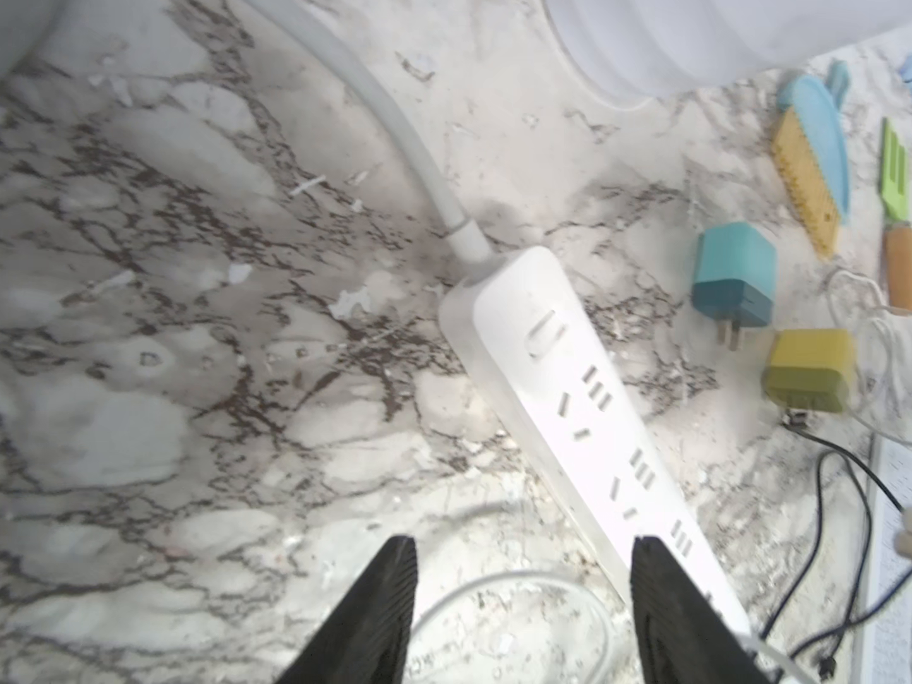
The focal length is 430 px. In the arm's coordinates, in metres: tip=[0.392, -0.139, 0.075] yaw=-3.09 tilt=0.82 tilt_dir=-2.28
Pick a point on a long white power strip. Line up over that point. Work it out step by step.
Long white power strip: at (590, 426)
Going straight down, the gripper lands at: (411, 482)
Offset right in the picture ~ 0.058 m
Offset up in the picture ~ 0.016 m
Picture right, in the arm's axes = (cos(yaw), sin(yaw)) = (cos(-3.09), sin(-3.09)) = (-0.999, -0.052)
Picture up, in the arm's axes = (-sin(yaw), cos(yaw)) = (0.052, -0.999)
Move = offset right * picture right + offset up * picture up = 0.058 * (-0.999, -0.052) + 0.016 * (0.052, -0.999) = (-0.057, -0.019) m
New position = tip + move = (0.392, -0.139) + (-0.057, -0.019) = (0.335, -0.158) m
Distance to move = sqrt((-0.057)**2 + (-0.019)**2) = 0.060 m
Lined up already (within 0.02 m)? 0.060 >= 0.02, so no
